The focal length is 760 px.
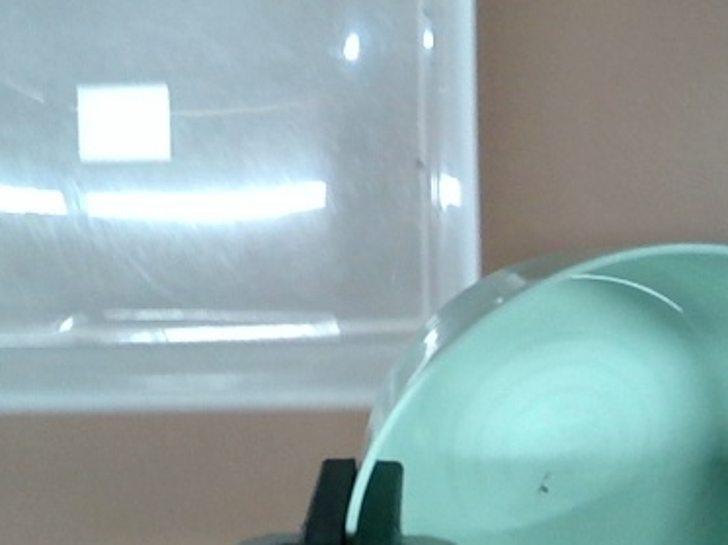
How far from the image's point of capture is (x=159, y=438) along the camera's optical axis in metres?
0.383

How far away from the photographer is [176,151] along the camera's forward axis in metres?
0.374

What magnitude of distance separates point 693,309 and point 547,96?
0.204 metres

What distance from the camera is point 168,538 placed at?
1.268 ft

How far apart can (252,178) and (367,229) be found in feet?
0.202

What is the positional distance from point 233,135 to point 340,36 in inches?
2.80

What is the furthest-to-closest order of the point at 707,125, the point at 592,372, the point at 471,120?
the point at 707,125 → the point at 471,120 → the point at 592,372

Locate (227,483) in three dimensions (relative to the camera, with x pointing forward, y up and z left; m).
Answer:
(0.383, -0.104, 0.067)

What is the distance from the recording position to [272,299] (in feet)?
1.233

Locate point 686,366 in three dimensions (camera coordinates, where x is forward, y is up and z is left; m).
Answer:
(0.189, -0.024, -0.082)

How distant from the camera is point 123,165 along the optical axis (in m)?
0.376

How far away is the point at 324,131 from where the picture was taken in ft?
1.209

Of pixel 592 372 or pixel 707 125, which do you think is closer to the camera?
pixel 592 372

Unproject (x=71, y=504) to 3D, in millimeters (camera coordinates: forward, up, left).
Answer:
(388, -116, 146)

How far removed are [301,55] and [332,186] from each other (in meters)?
0.065

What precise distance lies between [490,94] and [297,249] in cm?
12.0

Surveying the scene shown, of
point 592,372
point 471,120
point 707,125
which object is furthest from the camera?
point 707,125

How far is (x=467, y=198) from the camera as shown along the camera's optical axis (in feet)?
0.962

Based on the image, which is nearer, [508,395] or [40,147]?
[508,395]

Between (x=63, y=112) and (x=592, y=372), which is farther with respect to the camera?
(x=63, y=112)

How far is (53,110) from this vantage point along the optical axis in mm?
376

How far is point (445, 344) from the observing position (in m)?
0.140

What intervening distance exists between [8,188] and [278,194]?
0.437 feet
